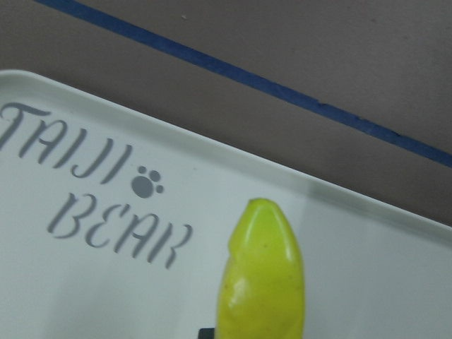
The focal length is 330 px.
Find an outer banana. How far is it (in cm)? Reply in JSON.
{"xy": [261, 300], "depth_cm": 13.2}
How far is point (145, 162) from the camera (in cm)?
20.7
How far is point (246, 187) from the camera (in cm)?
21.7
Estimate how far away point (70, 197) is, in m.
0.197
